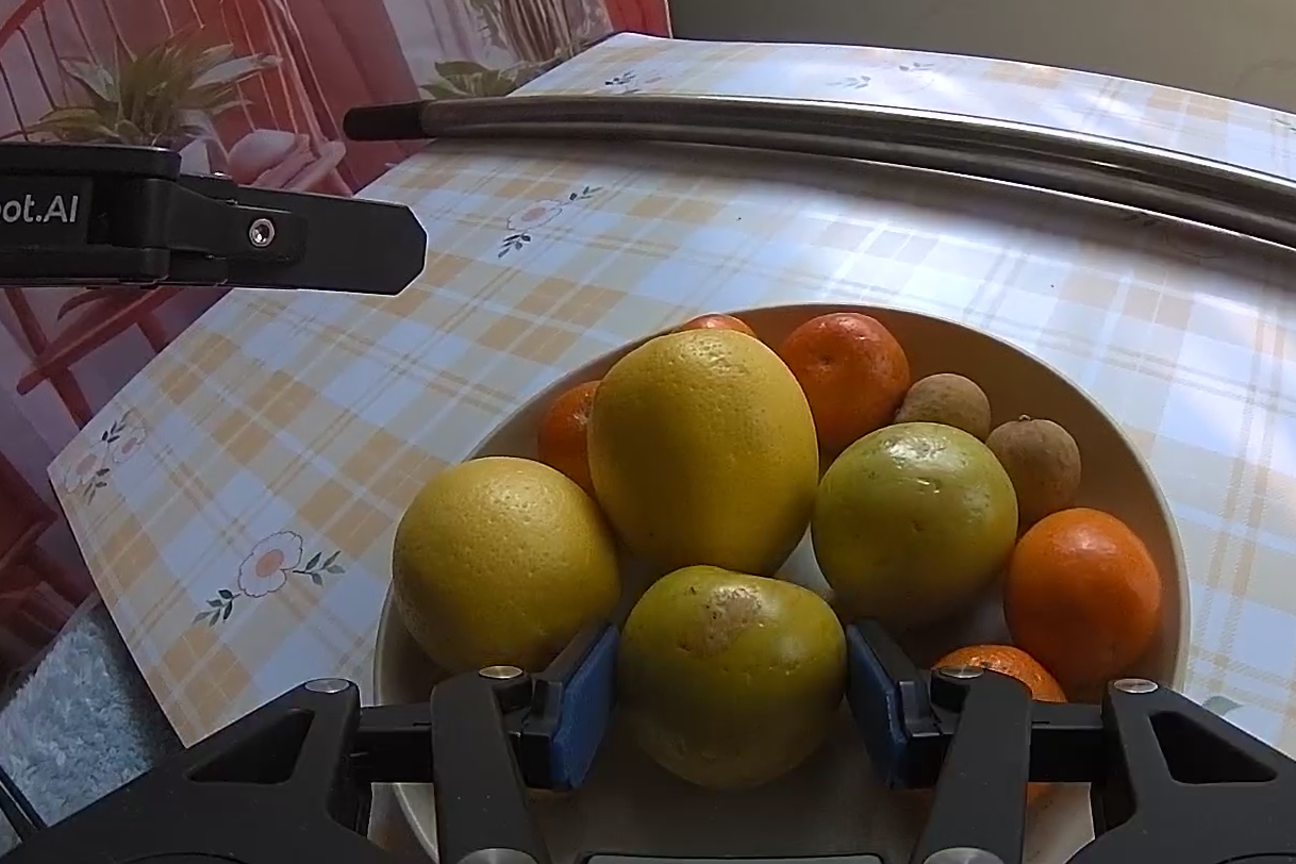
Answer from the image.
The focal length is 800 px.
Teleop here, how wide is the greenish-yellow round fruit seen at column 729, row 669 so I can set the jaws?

38 mm

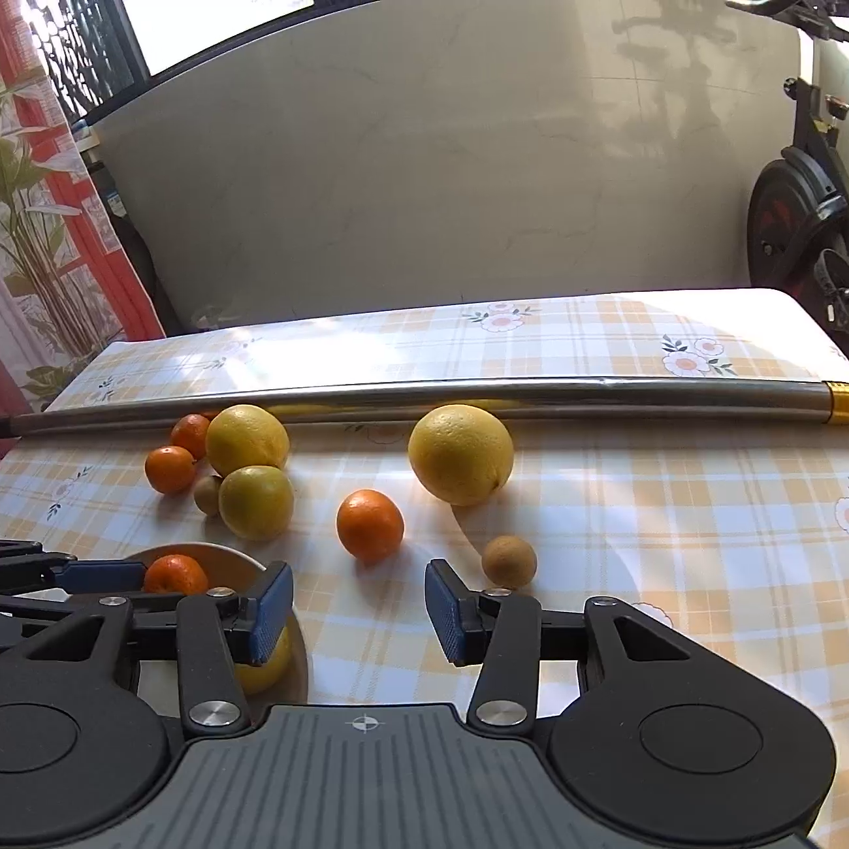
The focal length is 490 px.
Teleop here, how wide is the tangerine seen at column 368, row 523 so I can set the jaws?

39 mm

